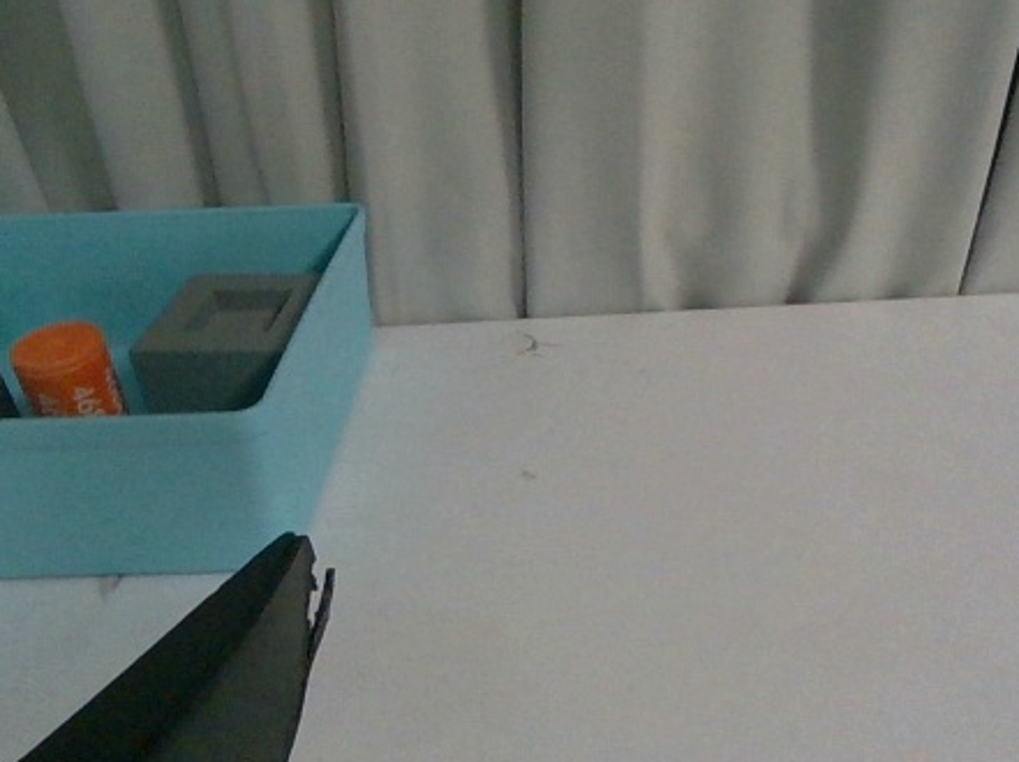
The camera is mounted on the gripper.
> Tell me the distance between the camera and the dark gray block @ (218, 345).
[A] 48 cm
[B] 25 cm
A
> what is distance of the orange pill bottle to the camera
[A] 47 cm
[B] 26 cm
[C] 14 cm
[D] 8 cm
A
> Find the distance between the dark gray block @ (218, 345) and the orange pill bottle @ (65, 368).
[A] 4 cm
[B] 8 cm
B
